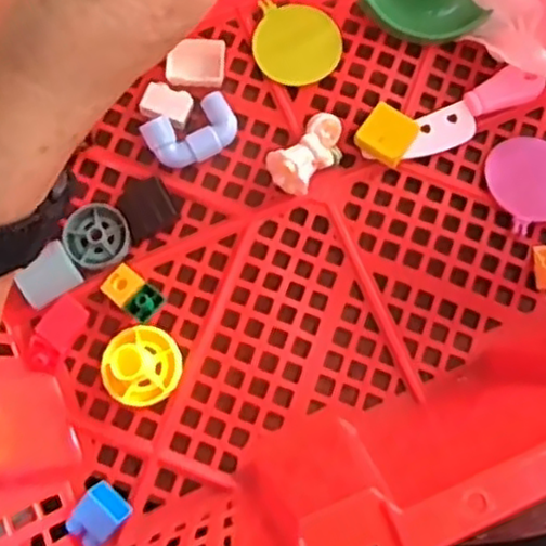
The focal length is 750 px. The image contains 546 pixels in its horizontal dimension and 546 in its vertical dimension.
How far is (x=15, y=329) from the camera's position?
0.45 meters

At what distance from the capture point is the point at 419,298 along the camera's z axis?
45.7 cm

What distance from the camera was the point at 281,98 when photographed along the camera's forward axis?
47.6cm

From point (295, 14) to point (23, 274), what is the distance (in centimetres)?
23.8

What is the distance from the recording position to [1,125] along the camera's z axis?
0.635 feet

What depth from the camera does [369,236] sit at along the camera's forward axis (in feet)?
1.51

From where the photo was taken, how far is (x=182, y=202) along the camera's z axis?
46.7 cm

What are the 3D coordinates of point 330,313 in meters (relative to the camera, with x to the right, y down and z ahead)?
(0.035, 0.022, 0.457)

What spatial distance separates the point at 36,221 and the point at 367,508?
0.538 feet

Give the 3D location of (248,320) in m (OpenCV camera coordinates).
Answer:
(-0.014, 0.026, 0.451)

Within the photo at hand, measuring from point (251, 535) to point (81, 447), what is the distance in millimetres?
142

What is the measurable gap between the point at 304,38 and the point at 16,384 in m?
0.28

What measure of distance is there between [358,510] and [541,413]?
0.19 m

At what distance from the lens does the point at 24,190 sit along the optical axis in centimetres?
20.5

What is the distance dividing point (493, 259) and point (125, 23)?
326 mm

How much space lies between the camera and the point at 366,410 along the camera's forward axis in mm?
448

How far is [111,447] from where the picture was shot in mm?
445

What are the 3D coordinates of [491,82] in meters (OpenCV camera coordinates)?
(0.142, -0.124, 0.469)
